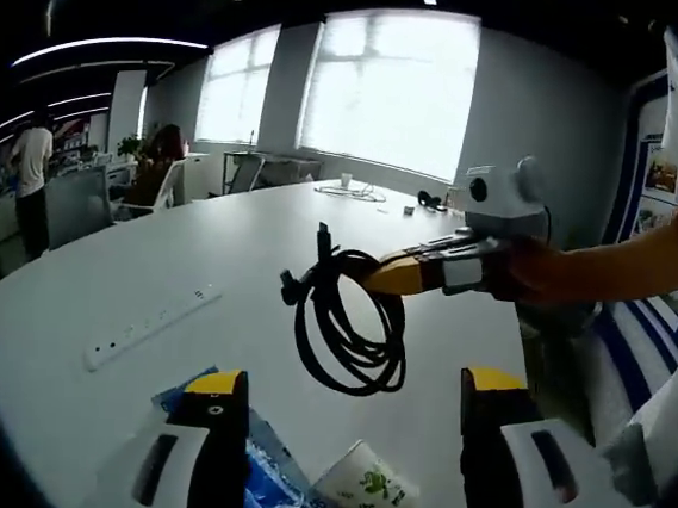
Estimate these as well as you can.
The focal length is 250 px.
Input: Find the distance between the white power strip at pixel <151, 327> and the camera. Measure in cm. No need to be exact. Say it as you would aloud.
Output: thirty-two centimetres
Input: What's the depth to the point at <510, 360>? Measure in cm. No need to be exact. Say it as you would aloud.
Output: thirty-six centimetres
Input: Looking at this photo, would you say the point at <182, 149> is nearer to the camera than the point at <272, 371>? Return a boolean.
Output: false
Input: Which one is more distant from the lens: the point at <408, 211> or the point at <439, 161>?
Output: the point at <439, 161>
